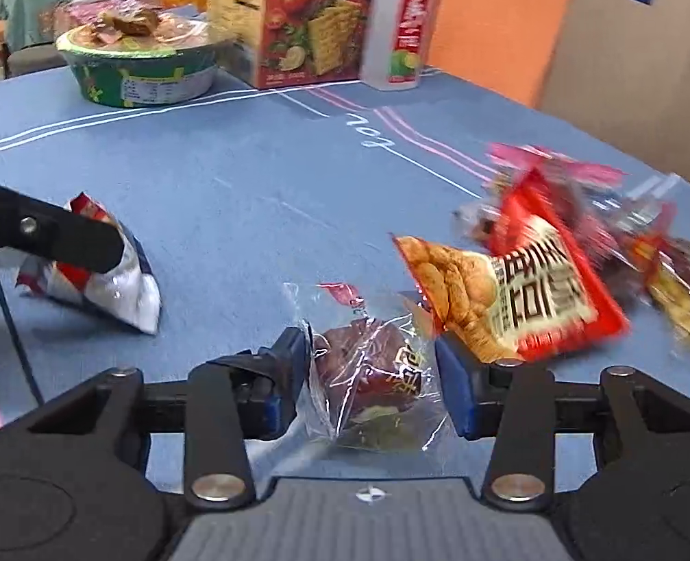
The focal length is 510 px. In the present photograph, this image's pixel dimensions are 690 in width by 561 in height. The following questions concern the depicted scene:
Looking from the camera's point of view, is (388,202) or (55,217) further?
(388,202)

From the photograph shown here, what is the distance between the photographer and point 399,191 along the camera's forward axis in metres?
0.32

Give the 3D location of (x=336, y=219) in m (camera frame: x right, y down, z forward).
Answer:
(-0.005, -0.035, 0.291)

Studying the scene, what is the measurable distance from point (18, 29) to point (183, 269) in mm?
2905

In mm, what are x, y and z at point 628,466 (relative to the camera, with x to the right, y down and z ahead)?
(37, 26, 57)

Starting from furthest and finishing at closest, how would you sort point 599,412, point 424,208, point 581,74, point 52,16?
point 52,16 → point 581,74 → point 424,208 → point 599,412

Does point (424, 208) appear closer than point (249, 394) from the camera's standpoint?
No

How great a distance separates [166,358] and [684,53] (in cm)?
82.4

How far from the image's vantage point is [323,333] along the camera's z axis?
0.440ft

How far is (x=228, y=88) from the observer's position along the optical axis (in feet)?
1.45

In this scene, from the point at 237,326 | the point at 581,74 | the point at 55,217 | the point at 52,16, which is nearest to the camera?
the point at 55,217

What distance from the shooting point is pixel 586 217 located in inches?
8.67

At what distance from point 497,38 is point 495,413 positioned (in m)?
0.95

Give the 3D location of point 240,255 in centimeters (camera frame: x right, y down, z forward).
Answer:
(-5.2, -1.2, 25.2)

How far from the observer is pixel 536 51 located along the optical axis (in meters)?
0.81

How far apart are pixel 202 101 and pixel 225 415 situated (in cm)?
39.0

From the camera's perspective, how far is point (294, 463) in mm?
166

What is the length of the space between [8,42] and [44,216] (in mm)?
3037

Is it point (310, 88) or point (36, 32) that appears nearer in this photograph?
point (310, 88)

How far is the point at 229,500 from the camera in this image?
58 millimetres

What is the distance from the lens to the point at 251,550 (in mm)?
50

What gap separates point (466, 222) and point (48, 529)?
0.887 ft

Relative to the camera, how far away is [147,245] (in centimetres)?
24.9
